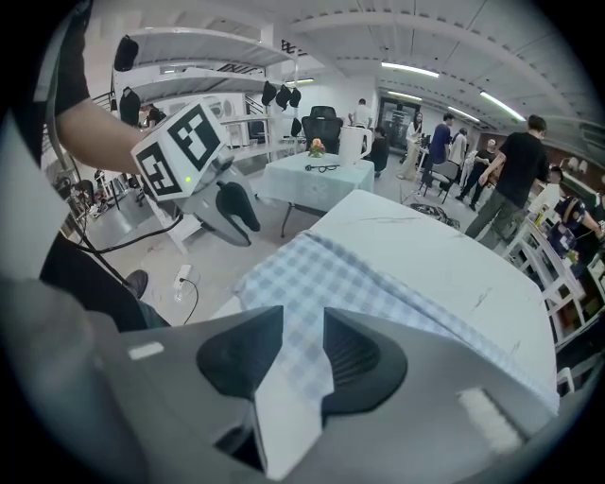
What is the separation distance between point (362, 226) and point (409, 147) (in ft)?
11.500

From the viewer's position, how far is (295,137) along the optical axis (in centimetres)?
188.0

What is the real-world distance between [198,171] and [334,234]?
0.667 feet

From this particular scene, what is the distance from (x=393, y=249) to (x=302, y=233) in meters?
0.155

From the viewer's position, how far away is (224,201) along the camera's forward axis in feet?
0.687

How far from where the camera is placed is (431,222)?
0.891ft

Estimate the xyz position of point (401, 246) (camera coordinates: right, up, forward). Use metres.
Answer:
(0.164, -0.015, 0.218)

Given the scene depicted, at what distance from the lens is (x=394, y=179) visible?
271.4cm

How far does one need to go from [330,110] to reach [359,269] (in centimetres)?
199.9

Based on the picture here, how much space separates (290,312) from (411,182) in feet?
12.132

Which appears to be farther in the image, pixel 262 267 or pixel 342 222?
pixel 342 222

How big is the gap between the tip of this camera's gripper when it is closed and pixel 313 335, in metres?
0.052

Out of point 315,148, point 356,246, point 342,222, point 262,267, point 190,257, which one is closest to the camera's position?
point 262,267

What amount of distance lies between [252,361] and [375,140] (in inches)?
118.66

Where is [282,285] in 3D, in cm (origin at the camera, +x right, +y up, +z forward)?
(-2.8, -5.9, 16.5)

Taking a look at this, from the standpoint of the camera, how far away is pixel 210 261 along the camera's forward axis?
1.096 metres

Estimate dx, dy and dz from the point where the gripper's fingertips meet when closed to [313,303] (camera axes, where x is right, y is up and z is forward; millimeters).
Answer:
(16, -21, 42)

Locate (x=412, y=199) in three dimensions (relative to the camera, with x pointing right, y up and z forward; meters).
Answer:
(1.810, 0.634, 2.037)

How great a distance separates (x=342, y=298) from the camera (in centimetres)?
15.3

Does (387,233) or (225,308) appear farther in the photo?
(387,233)

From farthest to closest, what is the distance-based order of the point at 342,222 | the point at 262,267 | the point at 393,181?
the point at 393,181
the point at 342,222
the point at 262,267

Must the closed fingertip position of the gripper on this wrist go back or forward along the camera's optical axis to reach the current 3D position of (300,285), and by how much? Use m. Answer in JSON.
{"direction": "forward", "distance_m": 0.059}

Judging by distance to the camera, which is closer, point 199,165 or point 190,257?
point 199,165

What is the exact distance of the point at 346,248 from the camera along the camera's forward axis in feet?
0.699

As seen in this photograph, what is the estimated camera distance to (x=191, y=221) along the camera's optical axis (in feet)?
3.942

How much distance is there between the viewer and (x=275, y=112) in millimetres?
1670

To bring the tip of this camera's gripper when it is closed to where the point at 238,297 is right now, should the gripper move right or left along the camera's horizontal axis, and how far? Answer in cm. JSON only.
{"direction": "left", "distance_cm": 7.3}
